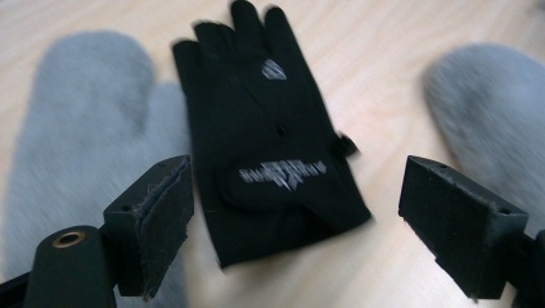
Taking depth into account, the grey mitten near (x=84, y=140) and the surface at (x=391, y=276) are 0.198 m apart.
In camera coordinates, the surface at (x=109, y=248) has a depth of 0.061 m.
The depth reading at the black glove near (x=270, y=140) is 0.170 m.
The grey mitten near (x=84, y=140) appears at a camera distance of 0.175 m.
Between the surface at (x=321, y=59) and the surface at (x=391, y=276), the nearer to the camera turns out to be the surface at (x=391, y=276).
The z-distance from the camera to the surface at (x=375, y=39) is 0.235 m.
